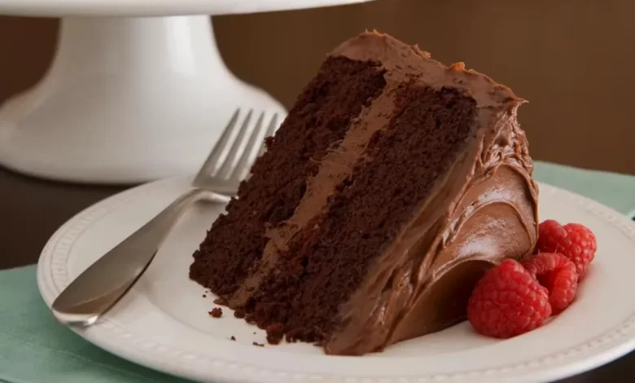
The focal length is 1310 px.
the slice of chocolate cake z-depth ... 427 millimetres.
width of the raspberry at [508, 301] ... 21 millimetres.
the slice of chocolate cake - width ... 87 millimetres.
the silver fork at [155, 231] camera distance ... 439 millimetres.
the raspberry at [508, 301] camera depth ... 388 millimetres.
